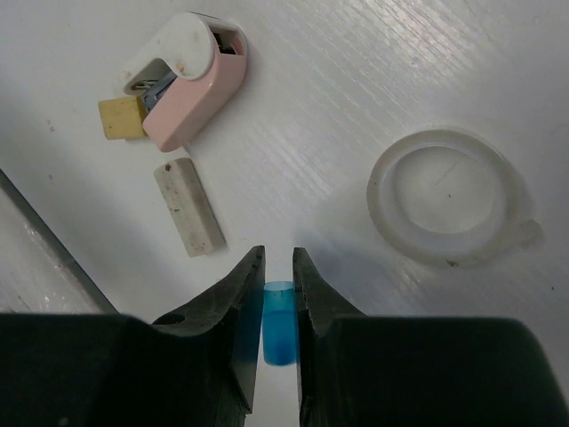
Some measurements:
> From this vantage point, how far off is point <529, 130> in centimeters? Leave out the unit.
12.0
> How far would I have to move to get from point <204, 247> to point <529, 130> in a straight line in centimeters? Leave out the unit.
15.8
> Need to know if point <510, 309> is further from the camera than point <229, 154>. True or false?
false
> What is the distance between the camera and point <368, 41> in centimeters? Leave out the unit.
13.5
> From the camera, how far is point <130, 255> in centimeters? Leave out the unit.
24.3
